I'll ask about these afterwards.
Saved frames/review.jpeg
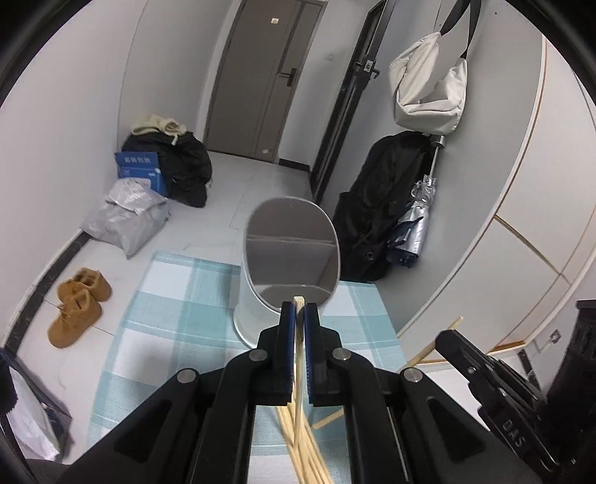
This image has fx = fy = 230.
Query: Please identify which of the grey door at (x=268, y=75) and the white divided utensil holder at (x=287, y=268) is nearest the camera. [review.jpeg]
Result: white divided utensil holder
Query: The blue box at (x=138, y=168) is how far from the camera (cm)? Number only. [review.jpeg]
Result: 94.7
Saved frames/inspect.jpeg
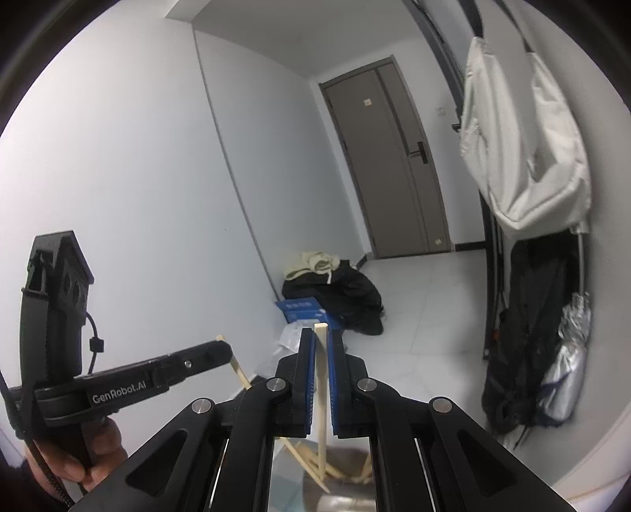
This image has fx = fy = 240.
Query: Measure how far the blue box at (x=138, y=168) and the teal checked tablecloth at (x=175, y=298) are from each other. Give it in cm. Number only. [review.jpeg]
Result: 106.1
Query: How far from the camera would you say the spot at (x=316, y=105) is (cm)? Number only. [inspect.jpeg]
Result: 207.8
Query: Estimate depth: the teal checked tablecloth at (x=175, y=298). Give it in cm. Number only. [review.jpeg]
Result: 31.1
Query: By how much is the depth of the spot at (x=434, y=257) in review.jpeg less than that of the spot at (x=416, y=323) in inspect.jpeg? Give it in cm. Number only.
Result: 91.5
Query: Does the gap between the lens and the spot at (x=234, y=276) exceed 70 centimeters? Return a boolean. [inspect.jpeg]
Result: True
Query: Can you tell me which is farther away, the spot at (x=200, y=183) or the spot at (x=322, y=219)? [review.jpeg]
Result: spot at (x=200, y=183)
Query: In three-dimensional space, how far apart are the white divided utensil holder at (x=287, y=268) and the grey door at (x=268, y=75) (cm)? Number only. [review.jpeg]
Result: 238.8
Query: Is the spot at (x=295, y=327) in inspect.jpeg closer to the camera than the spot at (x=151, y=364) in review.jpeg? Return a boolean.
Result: False
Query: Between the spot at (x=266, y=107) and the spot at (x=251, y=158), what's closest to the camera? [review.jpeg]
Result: spot at (x=266, y=107)
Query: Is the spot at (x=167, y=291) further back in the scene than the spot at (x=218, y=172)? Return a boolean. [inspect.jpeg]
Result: False
